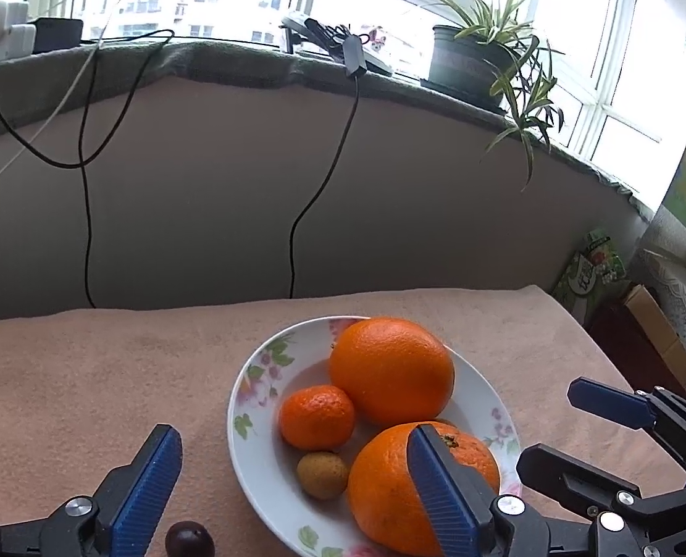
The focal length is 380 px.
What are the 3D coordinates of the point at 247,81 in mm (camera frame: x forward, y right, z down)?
(327, -85, -196)

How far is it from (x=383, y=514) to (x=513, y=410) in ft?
0.623

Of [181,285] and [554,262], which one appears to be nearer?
[181,285]

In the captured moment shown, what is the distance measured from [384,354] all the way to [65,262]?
348 millimetres

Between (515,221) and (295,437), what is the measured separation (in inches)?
22.85

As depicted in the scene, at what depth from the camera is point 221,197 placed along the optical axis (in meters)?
0.379

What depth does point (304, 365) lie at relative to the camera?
233 millimetres

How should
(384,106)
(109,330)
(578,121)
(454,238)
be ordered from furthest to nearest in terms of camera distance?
(578,121) > (454,238) > (384,106) > (109,330)

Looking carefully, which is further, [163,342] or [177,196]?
[177,196]

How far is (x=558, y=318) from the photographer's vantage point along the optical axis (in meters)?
0.435

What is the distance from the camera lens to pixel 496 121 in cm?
48.4

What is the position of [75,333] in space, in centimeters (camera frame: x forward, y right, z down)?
(21.9, -18.9, 3.4)

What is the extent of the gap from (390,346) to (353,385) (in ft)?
0.099

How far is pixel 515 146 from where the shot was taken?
523mm

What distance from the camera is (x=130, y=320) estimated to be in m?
0.247

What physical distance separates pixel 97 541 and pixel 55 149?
359mm

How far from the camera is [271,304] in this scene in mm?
312

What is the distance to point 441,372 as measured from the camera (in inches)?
8.14

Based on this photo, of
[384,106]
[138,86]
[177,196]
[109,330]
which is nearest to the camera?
[109,330]

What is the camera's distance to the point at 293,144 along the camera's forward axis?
1.259 feet

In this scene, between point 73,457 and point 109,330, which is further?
point 109,330

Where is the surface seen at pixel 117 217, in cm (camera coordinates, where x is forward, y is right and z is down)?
(33.5, -22.6, -7.0)

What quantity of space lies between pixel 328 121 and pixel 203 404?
31.3cm
